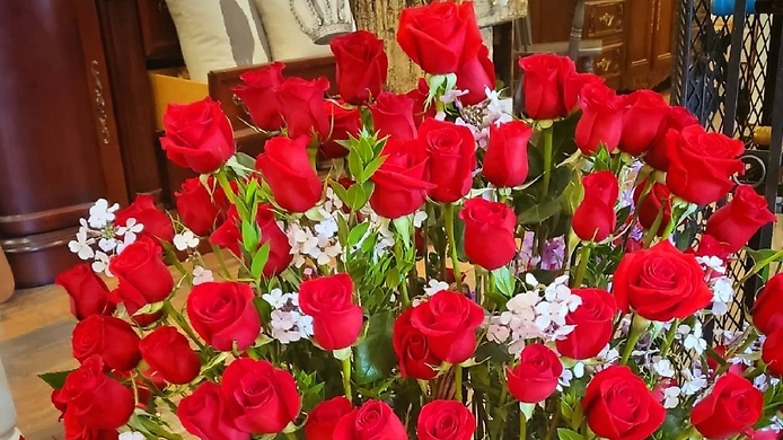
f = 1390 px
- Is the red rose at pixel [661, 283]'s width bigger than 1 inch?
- Yep
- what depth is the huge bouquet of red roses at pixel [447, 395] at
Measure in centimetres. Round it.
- Approx. 96 centimetres
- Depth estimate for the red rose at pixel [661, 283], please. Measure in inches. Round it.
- Approx. 34 inches
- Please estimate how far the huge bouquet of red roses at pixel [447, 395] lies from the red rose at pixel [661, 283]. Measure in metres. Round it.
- Approx. 0.18 metres
